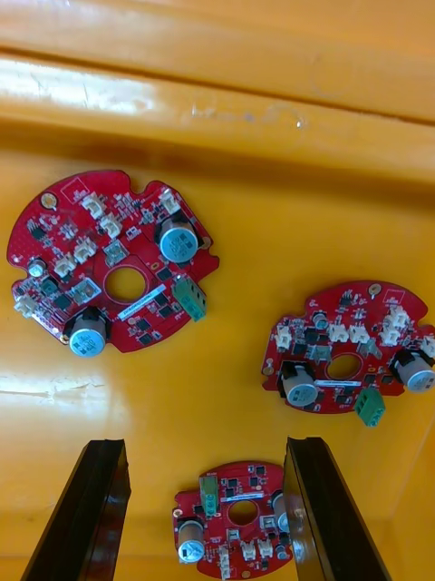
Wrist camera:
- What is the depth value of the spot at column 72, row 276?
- About 0.162 m.
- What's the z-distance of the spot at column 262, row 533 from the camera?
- About 0.236 m.
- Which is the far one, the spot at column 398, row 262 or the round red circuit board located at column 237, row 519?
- The round red circuit board located at column 237, row 519.
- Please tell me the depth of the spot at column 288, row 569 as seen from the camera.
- About 0.250 m.
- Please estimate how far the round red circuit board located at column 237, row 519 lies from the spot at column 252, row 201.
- About 0.208 m.
